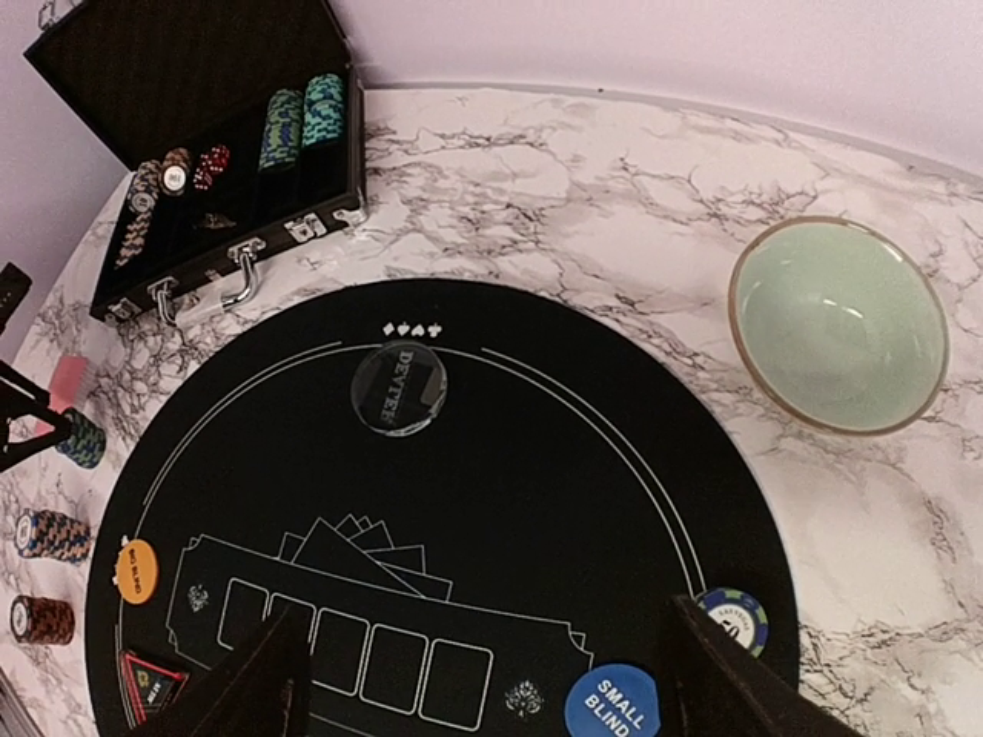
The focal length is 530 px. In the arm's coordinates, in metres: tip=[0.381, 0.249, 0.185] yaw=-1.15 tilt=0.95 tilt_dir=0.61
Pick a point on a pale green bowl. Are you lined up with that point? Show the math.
Pale green bowl: pixel (837, 318)
Spot straight below the gripper: (569, 620)
Gap right in the picture ~ 0.163 m
Gap up in the picture ~ 0.134 m
Picture right, in the arm's axes = (cos(yaw), sin(yaw)) = (cos(-1.15), sin(-1.15)) = (0.408, -0.913)
Picture up, in the arm's axes = (-sin(yaw), cos(yaw)) = (0.913, 0.408)
Move = gap right * picture right + gap up * picture up = 0.163 * (0.408, -0.913) + 0.134 * (0.913, 0.408) = (0.189, -0.094) m
Goal = tip + move = (0.381, 0.249) + (0.189, -0.094) = (0.570, 0.155) m
Length of the move = sqrt(0.189**2 + (-0.094)**2) = 0.211 m
Lined up (within 0.02 m)? 0.211 >= 0.02, so no
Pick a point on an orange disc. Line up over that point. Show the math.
Orange disc: pixel (139, 571)
Spot straight below the gripper: (569, 620)
Gap right in the picture ~ -0.303 m
Gap up in the picture ~ 0.015 m
Picture right, in the arm's axes = (cos(yaw), sin(yaw)) = (cos(-1.15), sin(-1.15)) = (0.408, -0.913)
Picture up, in the arm's axes = (-sin(yaw), cos(yaw)) = (0.913, 0.408)
Move = gap right * picture right + gap up * picture up = -0.303 * (0.408, -0.913) + 0.015 * (0.913, 0.408) = (-0.110, 0.283) m
Goal = tip + move = (0.381, 0.249) + (-0.110, 0.283) = (0.271, 0.532) m
Length of the move = sqrt((-0.110)**2 + 0.283**2) = 0.304 m
Lined up already (within 0.02 m)? 0.304 >= 0.02, so no
